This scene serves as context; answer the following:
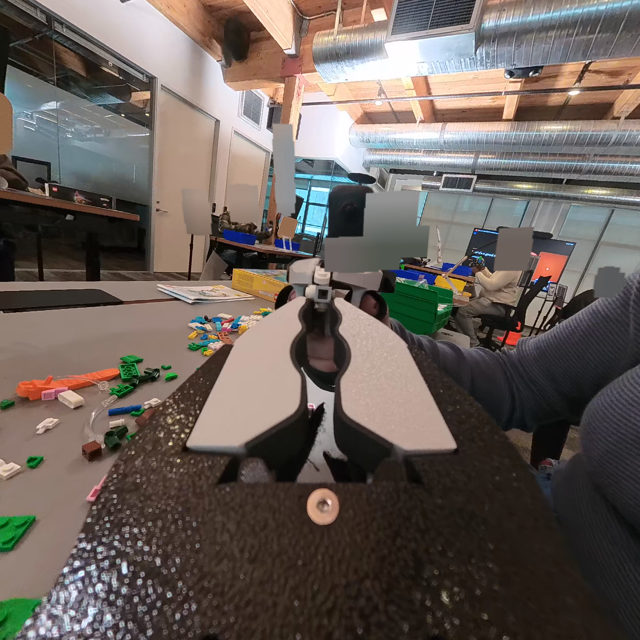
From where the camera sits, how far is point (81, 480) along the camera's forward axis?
0.174 meters

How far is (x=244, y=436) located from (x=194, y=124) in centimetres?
507.4

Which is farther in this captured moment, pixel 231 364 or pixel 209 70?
pixel 209 70

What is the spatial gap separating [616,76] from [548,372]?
17.215 feet

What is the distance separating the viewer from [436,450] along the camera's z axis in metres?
0.063

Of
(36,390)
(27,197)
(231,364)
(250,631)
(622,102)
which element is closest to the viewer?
(250,631)

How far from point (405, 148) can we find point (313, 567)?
6010 mm

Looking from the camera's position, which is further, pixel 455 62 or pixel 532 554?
pixel 455 62

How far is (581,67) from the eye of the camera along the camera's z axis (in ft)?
10.397

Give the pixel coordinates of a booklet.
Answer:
(204, 292)

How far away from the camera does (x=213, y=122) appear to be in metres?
4.080

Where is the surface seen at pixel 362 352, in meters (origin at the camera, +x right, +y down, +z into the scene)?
(0.015, 0.011, 0.092)

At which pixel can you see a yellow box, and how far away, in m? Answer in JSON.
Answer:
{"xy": [259, 284], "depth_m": 0.763}

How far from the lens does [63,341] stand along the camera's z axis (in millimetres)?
331

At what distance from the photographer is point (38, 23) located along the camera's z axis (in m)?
2.470

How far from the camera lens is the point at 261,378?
8.1cm

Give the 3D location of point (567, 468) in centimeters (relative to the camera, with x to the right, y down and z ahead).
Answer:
(26.7, 16.1, 29.0)

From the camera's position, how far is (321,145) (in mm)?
4856

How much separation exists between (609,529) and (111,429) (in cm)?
40.1

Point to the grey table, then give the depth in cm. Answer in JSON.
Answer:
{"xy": [86, 332], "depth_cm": 36.5}
